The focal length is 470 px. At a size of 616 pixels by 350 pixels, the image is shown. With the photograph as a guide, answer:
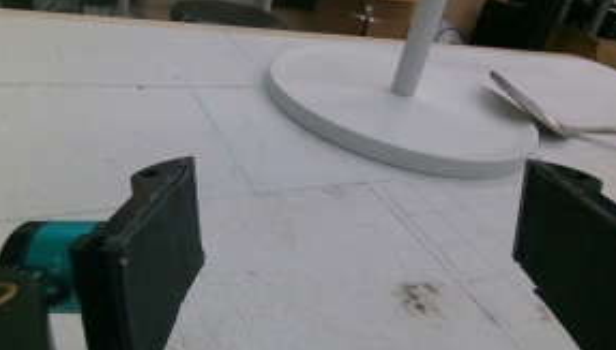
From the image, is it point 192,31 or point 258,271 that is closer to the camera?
point 258,271

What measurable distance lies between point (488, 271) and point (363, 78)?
0.675ft

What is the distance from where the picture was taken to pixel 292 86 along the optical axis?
32.4 centimetres

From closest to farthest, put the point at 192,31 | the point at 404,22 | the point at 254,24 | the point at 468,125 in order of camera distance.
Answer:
the point at 468,125 → the point at 192,31 → the point at 254,24 → the point at 404,22

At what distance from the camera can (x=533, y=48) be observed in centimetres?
149.4

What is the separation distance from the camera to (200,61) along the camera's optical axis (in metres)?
0.36

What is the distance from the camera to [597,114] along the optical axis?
0.46 m

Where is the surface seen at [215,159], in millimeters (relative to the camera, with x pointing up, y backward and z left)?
(8, -247, 49)

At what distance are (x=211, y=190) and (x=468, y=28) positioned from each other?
11.580 feet

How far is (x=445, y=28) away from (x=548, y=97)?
2.36 m

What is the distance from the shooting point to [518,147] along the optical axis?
12.47 inches

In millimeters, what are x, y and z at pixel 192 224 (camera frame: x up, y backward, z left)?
(-10, -95, 24)

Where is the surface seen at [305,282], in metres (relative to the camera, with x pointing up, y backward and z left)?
(-0.042, -0.184, 0.001)

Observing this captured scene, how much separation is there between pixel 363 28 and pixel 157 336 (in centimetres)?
226.6

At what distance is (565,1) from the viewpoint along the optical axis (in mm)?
1425

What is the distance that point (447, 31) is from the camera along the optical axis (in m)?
2.65

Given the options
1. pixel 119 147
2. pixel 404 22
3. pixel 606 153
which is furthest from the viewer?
pixel 404 22

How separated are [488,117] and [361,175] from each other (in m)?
0.15

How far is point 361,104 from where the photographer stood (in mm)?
324

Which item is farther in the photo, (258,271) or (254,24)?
(254,24)

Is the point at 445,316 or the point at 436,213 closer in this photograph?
the point at 445,316

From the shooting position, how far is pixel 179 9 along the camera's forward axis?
4.057 ft

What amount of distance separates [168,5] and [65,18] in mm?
1706
